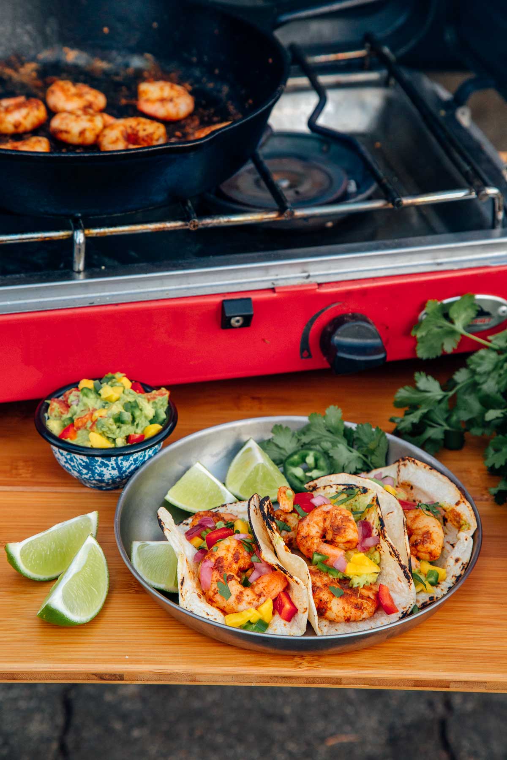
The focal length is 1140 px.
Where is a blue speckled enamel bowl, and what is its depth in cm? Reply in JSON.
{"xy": [102, 458], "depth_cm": 71.7}
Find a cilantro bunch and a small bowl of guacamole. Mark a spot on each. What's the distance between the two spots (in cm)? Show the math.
Cilantro bunch: at (331, 442), depth ≈ 75.7 cm
Small bowl of guacamole: at (105, 427), depth ≈ 71.4 cm
Difference in the image plane ≈ 14.5 cm
Depth difference = 75.7 - 71.4 = 4.3 cm
Total distance = √(difference in the image plane² + depth difference²) = √(14.5² + 4.3²) = 15.1 cm
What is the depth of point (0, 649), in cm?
66.1
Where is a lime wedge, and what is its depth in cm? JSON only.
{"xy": [78, 588], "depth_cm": 67.3}
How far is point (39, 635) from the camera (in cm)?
67.0
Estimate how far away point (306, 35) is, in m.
0.996
